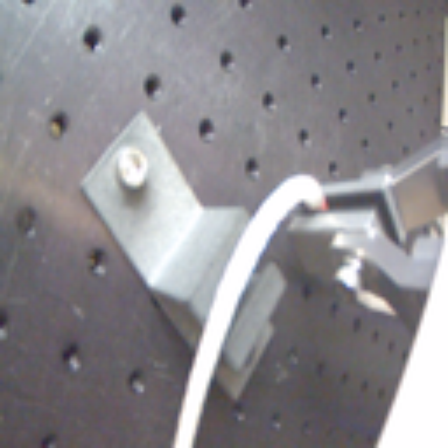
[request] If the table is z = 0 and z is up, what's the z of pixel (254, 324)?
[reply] 2.7 cm
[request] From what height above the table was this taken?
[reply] 11.4 cm
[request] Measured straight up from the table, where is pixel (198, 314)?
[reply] 2.7 cm
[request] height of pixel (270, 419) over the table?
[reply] 0.0 cm
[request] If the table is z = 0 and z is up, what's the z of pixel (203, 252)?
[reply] 2.2 cm
